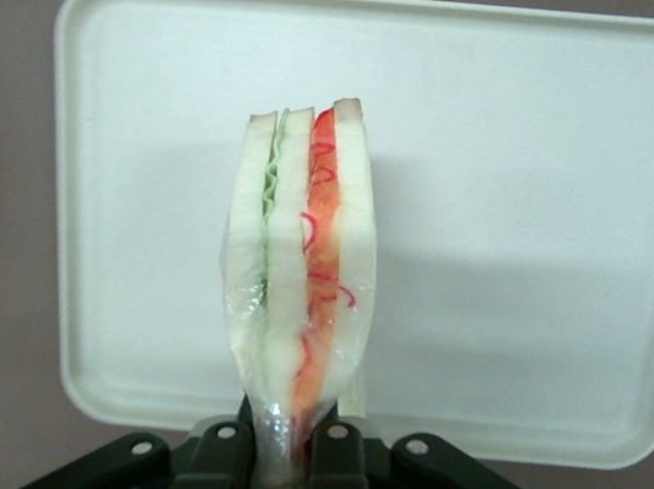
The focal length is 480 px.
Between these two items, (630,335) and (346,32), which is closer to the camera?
(346,32)

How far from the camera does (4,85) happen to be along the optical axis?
0.28 meters

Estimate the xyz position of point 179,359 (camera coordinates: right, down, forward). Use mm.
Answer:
(-94, 74, 306)

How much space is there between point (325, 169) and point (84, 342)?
0.783 ft

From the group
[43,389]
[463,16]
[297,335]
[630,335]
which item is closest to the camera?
[297,335]

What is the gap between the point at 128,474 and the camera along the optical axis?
101mm

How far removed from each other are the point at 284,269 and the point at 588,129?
223mm

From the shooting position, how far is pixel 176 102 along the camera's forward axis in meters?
0.28

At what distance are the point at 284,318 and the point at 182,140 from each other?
7.37 inches

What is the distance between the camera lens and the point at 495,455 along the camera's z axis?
303 millimetres

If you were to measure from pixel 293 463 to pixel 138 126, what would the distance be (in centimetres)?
23.1

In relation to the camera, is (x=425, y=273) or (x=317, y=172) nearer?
(x=317, y=172)

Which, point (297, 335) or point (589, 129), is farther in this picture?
point (589, 129)

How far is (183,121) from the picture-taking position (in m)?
0.28

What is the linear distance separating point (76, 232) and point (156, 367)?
0.10m

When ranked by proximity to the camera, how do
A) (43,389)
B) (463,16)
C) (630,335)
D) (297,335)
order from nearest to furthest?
(297,335)
(463,16)
(630,335)
(43,389)

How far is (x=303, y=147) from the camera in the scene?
155 mm

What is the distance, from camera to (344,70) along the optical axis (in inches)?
10.64

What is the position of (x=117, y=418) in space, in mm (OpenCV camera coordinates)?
(-138, 114, 312)

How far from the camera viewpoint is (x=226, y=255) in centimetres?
13.8

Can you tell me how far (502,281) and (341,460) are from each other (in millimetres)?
210

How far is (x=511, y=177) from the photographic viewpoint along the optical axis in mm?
275

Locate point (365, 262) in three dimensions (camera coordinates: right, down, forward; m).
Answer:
(0.011, 0.005, 0.136)
